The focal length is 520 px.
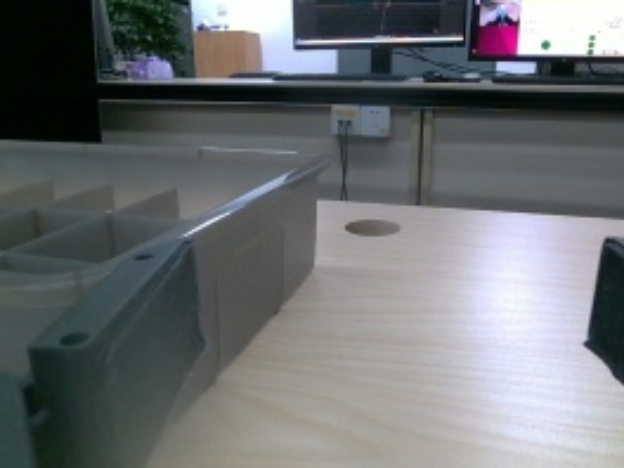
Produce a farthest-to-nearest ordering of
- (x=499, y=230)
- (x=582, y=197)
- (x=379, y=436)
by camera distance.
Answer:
(x=582, y=197) → (x=499, y=230) → (x=379, y=436)

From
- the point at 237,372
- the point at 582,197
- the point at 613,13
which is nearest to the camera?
the point at 237,372

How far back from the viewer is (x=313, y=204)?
33.5 centimetres

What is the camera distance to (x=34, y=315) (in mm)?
154

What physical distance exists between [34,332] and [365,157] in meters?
1.283

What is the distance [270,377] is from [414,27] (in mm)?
1664

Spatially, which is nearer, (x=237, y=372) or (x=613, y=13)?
(x=237, y=372)

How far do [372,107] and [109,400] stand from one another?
1.367 meters

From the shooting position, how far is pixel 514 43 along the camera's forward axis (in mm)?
1559

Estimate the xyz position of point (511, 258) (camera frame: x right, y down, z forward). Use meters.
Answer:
(0.150, 0.019, 0.375)

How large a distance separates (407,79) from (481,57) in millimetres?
390

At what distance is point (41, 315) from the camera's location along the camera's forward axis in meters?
0.153

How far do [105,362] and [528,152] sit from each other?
4.172 feet

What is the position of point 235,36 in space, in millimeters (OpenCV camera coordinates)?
(-417, -1087, 2863)

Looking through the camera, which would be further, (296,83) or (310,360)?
(296,83)

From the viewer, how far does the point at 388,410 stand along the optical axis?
0.211 meters

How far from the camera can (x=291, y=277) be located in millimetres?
319

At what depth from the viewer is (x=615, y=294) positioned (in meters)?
0.089

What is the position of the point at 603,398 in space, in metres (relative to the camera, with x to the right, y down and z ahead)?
(0.125, 0.071, 0.211)

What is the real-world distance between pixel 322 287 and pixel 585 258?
0.201m

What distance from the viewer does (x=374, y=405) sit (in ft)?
0.705

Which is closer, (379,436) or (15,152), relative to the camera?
(379,436)

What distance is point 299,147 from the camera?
146.7 cm
